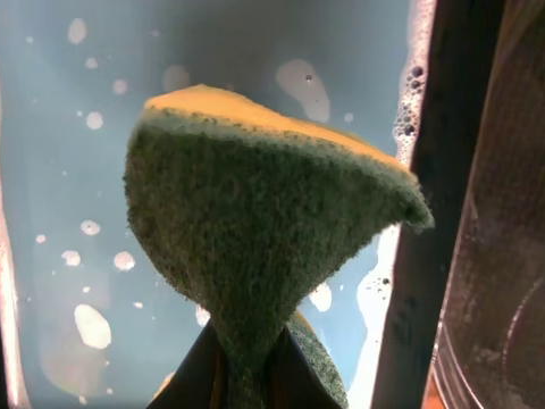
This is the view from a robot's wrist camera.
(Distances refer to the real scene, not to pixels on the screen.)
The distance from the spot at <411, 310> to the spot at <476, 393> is 76 mm.
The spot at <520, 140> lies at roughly 162 mm from the camera.
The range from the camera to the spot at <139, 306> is 164 mm.
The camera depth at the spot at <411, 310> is 155 mm.
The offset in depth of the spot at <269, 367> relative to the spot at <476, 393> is -118 mm.
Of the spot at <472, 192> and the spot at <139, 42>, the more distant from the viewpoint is the spot at <472, 192>.
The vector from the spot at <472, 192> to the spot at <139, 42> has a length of 152 mm.
